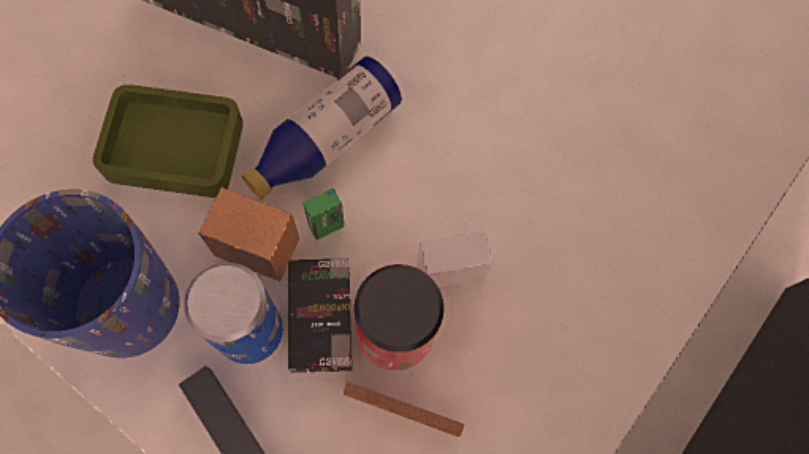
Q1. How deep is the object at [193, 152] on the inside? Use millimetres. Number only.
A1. 21

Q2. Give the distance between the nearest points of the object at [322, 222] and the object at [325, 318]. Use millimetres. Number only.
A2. 28

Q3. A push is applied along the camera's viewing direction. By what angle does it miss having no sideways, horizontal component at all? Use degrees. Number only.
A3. 20

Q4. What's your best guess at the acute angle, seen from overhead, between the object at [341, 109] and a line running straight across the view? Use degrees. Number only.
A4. 44

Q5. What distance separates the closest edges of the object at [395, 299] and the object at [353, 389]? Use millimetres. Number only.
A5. 25

